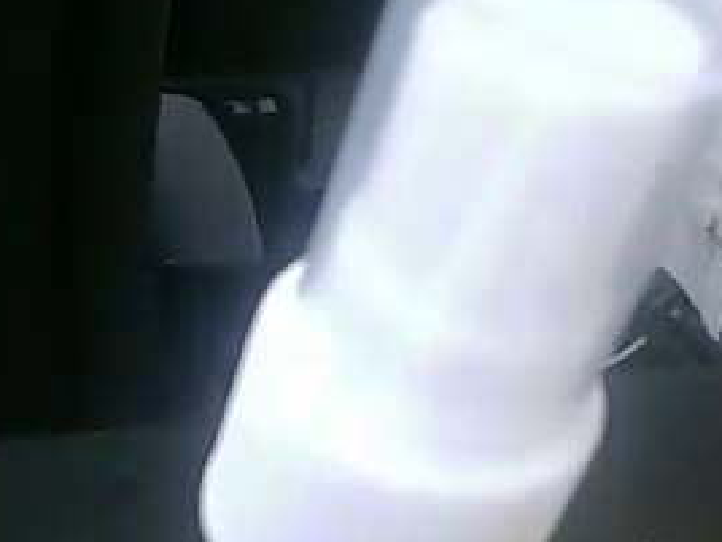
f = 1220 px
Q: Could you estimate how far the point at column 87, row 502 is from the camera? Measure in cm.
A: Approximately 28.4 centimetres.
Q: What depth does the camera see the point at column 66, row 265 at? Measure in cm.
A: Approximately 44.7 centimetres.
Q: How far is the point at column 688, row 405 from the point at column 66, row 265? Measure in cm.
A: Approximately 23.4 centimetres.
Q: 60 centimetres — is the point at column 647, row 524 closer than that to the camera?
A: Yes.
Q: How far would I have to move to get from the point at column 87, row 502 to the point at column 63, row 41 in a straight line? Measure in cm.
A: Approximately 18.6 centimetres.
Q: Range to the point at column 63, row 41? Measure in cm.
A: Approximately 41.5 centimetres.
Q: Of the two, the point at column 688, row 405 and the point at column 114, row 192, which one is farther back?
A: The point at column 114, row 192.
